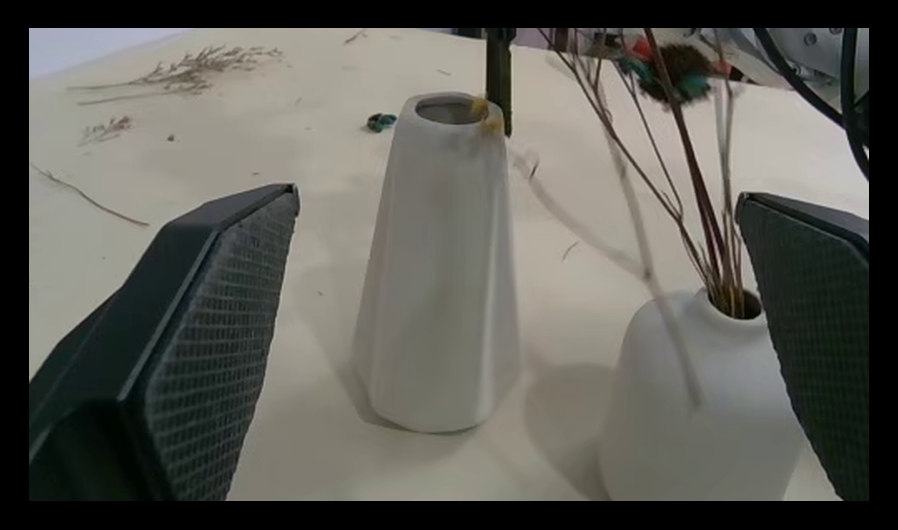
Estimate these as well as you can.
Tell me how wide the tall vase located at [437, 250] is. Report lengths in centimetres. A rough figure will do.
6
